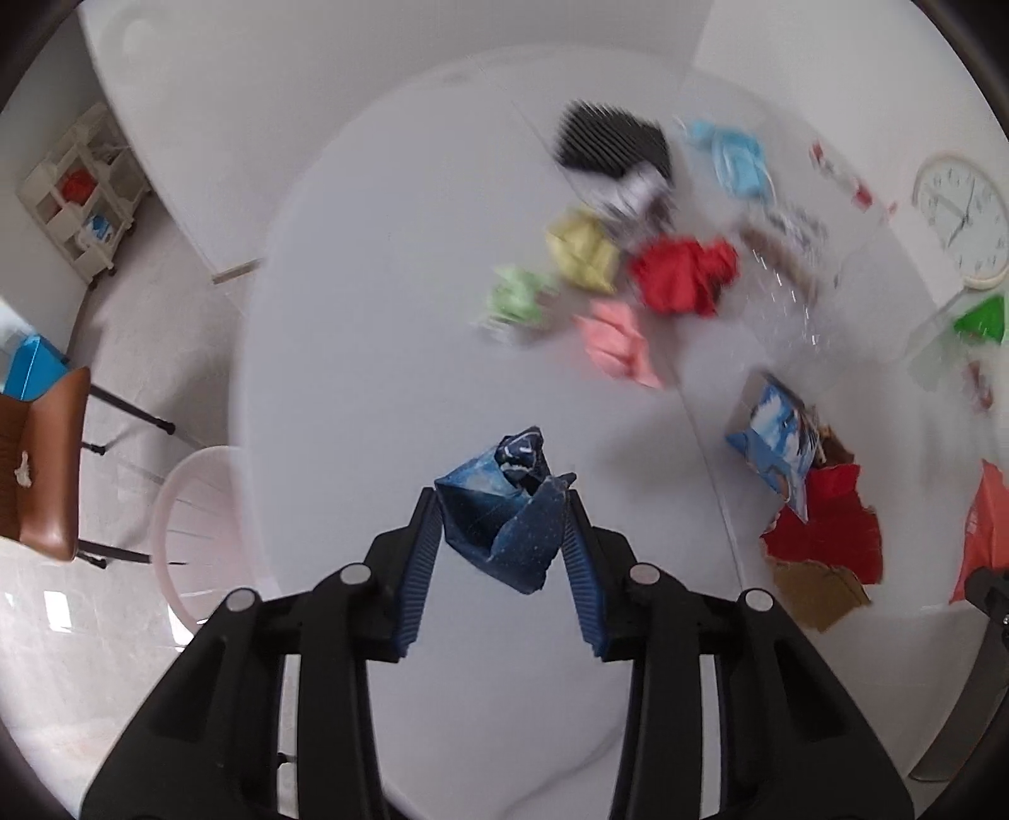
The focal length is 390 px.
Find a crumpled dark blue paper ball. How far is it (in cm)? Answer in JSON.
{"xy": [505, 505], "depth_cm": 10.2}
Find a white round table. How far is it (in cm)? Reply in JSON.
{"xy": [379, 316], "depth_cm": 21.2}
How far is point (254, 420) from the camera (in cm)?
18.4
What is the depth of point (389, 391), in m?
0.196
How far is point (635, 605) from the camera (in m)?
0.069
